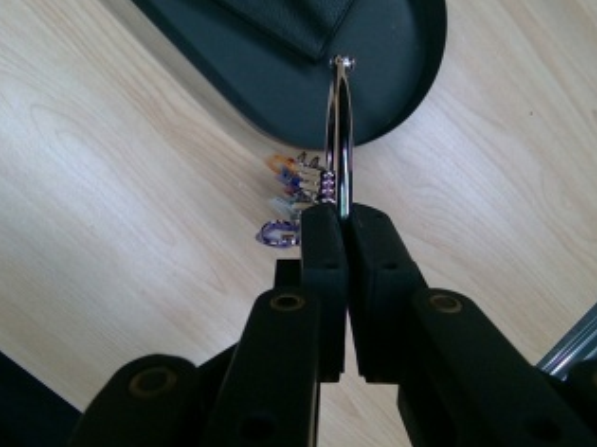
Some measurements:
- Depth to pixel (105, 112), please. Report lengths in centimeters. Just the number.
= 27.1
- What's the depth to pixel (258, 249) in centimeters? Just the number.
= 29.4
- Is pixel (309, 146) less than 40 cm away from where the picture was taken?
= Yep.
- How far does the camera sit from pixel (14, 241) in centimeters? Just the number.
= 27.5
